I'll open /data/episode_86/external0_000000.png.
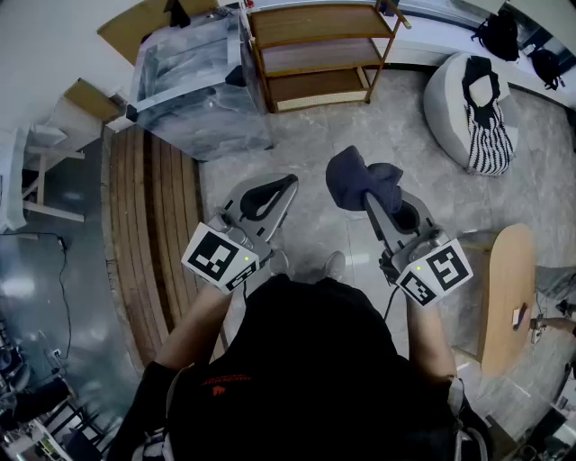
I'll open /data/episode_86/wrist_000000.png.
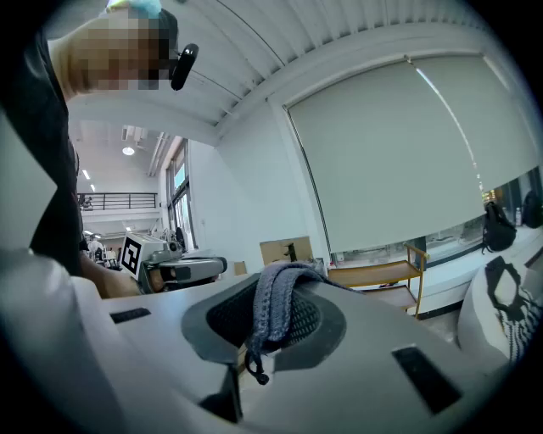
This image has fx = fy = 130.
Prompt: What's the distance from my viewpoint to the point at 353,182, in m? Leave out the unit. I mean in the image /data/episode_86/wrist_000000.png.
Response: 1.09

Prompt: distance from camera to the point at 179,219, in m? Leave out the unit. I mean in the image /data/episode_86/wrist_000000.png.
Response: 3.84

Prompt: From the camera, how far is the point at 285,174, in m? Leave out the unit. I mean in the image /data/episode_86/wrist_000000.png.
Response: 1.30

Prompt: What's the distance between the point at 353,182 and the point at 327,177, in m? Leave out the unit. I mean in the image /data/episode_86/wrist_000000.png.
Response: 0.27

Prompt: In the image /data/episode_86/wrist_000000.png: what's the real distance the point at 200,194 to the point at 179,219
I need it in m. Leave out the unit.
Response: 2.27

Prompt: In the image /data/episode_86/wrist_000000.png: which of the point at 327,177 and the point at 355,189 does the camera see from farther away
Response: point at 327,177

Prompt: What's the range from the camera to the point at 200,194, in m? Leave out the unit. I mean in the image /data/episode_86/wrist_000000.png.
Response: 2.42

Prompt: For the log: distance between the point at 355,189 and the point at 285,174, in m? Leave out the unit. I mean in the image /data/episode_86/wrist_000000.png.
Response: 0.72

